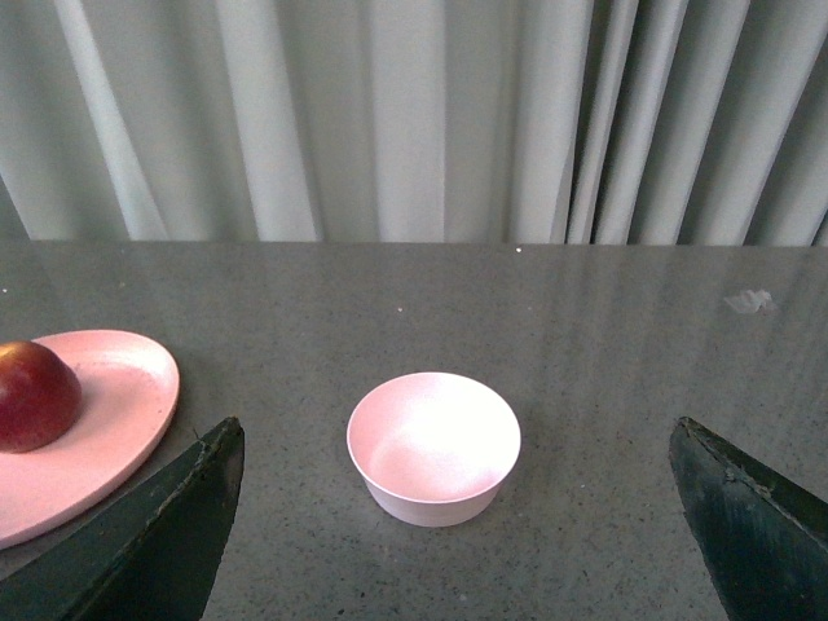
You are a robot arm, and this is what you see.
**Question:** You're trying to reach the apple. Move left or right?
**Answer:** Left.

**Question:** How far in front of the tool tip does the apple sit along the tool axis, ignoring sideways offset in inches?
**Answer:** About 8.7 inches.

**Question:** How far is the bowl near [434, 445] from where the fingertips are in inches?
**Answer:** About 12.5 inches.

